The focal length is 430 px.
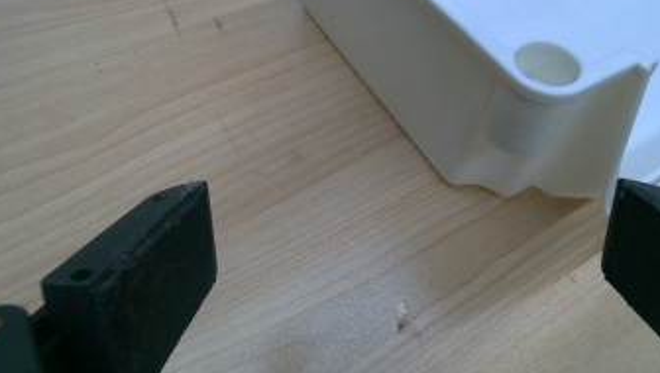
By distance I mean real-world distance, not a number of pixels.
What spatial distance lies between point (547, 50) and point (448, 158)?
2.46 inches

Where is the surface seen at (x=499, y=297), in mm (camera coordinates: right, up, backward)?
(59, -39, -145)

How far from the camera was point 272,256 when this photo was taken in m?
0.158

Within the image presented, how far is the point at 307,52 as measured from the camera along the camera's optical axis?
21.6cm

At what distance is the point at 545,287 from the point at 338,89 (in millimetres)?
122

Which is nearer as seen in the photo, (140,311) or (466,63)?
(140,311)

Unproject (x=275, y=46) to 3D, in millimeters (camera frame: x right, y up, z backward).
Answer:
(-27, 72, -219)

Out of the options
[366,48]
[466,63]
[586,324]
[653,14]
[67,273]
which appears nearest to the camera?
[67,273]

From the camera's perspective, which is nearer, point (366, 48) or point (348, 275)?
point (348, 275)

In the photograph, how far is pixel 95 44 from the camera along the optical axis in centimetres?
22.5

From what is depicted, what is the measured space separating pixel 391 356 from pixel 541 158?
0.267 feet

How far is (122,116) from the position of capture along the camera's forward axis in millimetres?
197

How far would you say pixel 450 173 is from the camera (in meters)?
0.162

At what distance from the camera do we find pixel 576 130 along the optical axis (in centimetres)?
12.0

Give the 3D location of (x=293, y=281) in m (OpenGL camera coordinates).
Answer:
(-0.012, -0.033, -0.152)

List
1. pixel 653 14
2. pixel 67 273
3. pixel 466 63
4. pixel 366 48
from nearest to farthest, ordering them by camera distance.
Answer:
1. pixel 67 273
2. pixel 466 63
3. pixel 366 48
4. pixel 653 14

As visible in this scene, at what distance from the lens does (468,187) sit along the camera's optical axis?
0.169 m

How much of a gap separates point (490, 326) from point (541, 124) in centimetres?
7.4

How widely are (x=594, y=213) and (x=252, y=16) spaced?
19.3 cm

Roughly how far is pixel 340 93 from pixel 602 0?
167mm

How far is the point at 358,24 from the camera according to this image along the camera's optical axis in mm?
172

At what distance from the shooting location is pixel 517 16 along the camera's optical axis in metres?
0.225

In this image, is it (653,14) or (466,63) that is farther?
(653,14)
